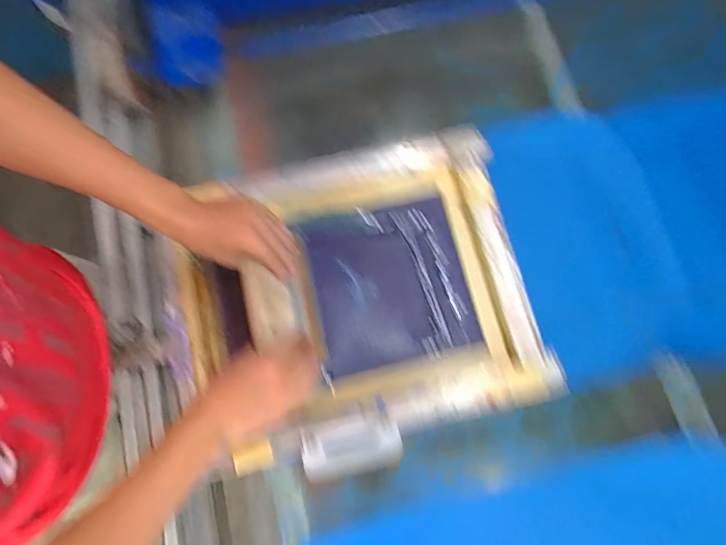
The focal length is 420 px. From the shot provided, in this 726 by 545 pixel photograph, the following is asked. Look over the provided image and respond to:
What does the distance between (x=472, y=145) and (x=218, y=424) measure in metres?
0.488

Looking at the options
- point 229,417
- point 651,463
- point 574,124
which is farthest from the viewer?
point 574,124

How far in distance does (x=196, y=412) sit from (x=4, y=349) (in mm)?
168

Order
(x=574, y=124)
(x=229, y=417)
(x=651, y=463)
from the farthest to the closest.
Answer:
(x=574, y=124), (x=651, y=463), (x=229, y=417)

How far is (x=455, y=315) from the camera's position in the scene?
589 mm

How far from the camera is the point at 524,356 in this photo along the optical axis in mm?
558

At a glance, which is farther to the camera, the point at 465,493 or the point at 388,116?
the point at 388,116

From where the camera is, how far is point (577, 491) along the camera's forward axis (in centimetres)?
56.4

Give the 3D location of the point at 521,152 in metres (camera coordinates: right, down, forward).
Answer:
(0.270, -0.204, 0.720)

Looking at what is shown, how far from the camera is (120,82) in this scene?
1.918 feet

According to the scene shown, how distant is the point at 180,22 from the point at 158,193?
0.324 m

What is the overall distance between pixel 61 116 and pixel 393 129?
0.473 metres

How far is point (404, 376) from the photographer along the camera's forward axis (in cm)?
56.1

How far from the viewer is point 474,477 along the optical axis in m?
0.597

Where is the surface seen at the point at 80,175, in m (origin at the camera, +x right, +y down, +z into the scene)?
(-0.275, -0.095, 0.412)

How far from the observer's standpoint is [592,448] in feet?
1.880

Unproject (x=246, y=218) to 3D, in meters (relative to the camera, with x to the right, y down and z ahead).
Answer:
(-0.129, -0.059, 0.466)

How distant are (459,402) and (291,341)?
0.230 meters

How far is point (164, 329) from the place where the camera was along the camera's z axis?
1.826 ft

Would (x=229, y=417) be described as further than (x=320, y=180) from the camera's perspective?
No

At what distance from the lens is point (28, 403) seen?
1.010ft

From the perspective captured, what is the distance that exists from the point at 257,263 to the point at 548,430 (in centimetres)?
46.1

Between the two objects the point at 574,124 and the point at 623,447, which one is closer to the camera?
the point at 623,447
